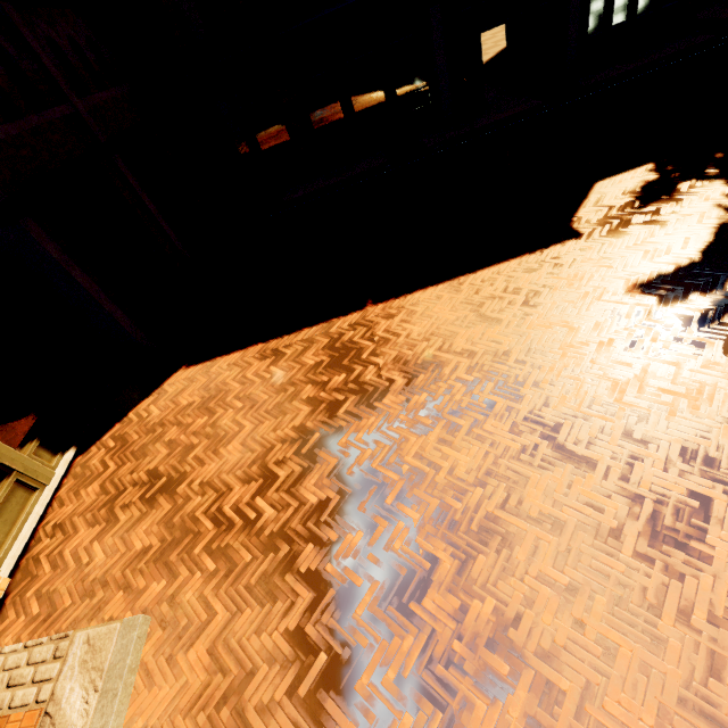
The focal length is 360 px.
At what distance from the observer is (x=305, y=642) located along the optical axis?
11.4 ft

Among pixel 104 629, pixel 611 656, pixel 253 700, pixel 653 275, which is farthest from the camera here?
pixel 653 275

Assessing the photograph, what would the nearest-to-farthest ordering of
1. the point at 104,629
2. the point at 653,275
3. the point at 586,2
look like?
1. the point at 104,629
2. the point at 653,275
3. the point at 586,2

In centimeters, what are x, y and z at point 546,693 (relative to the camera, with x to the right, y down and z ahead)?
(139, 250, 277)

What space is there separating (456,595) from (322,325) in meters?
4.88

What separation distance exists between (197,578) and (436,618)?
9.10 ft

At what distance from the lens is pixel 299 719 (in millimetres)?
3104

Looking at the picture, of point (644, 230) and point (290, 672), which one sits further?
point (644, 230)

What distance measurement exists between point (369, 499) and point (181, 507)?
272 centimetres

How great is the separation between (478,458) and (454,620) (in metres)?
1.61

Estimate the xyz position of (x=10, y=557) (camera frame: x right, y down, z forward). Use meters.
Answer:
(-4.92, 2.70, 5.07)

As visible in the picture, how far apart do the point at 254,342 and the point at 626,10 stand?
1514cm

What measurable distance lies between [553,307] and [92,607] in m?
7.27

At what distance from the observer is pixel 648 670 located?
2686mm

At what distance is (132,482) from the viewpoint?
564cm

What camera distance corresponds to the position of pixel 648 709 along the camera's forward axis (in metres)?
2.56

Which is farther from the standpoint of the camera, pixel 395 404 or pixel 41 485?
pixel 41 485

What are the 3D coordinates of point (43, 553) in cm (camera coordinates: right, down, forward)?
(-459, 272, 522)

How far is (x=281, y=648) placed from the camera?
350 cm

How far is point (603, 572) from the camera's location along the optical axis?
3152mm

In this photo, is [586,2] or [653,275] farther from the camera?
[586,2]

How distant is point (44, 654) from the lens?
4.03 meters

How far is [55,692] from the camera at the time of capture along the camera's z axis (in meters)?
3.73
